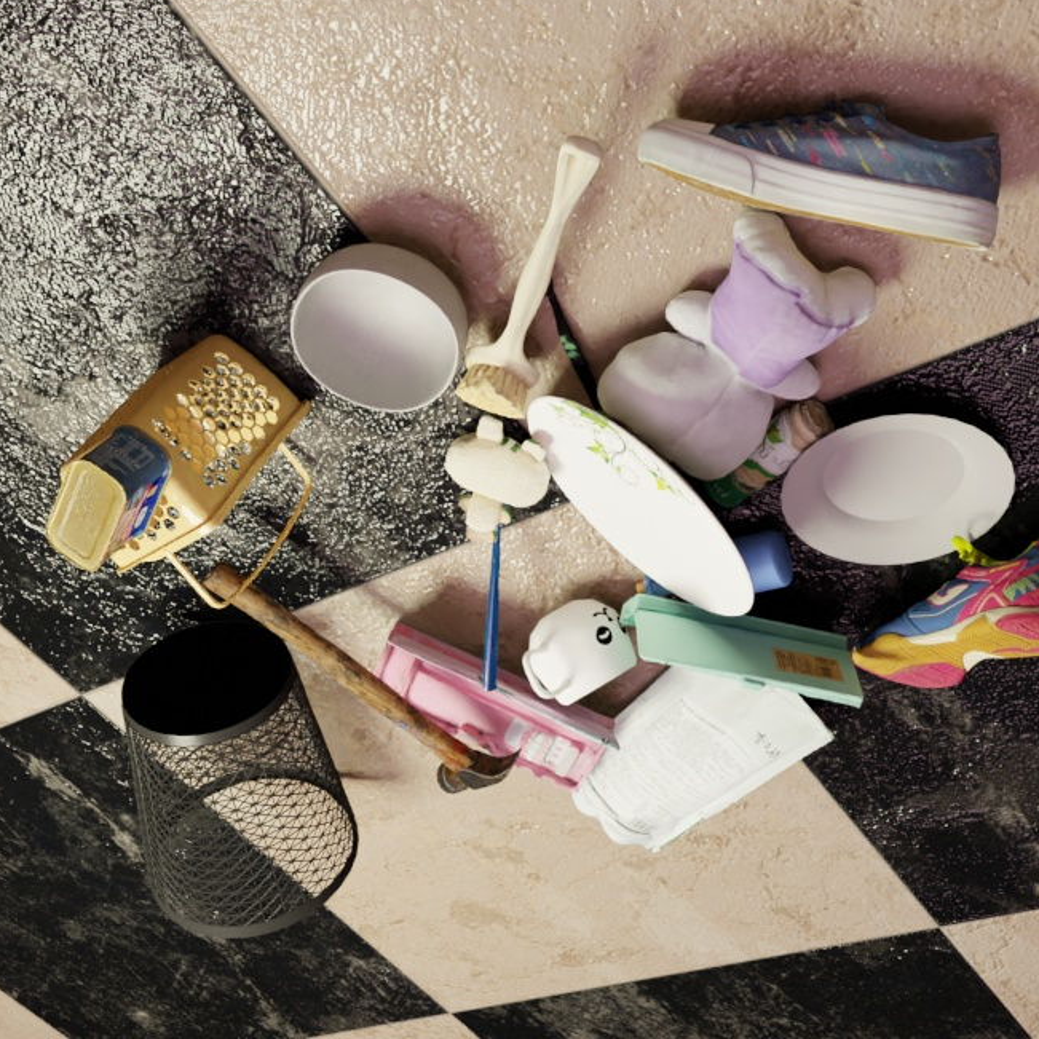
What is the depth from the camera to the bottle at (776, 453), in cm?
113.2
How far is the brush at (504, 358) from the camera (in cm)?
103.8
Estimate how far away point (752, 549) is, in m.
1.204
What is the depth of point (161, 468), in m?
1.119
